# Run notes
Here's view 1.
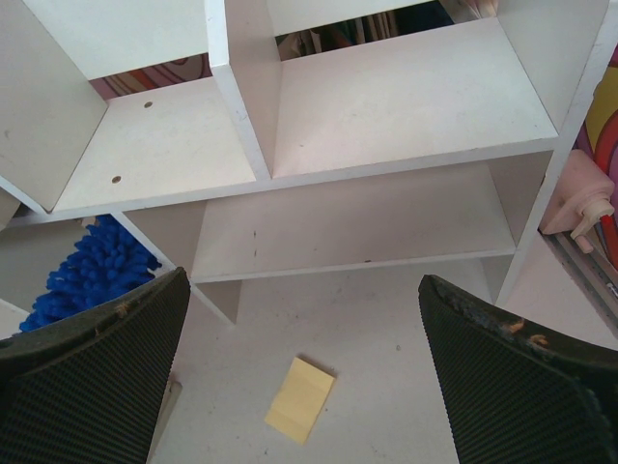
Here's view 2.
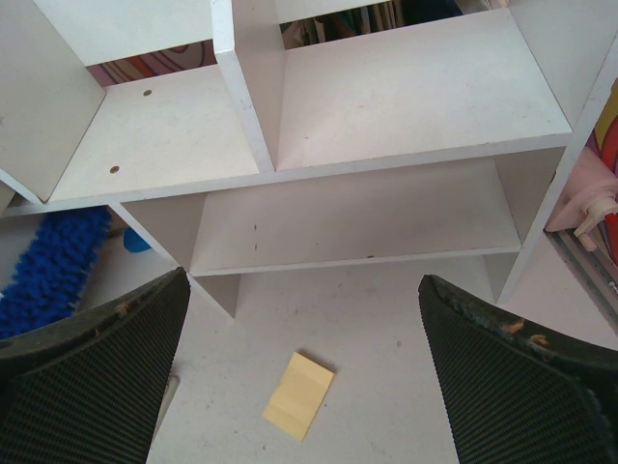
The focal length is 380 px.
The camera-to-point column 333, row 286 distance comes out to 48.0 centimeters.
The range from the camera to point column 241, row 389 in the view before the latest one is 44.2 centimeters.
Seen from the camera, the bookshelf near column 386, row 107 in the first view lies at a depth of 27.7 centimeters.
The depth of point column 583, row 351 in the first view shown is 7.4 centimeters.
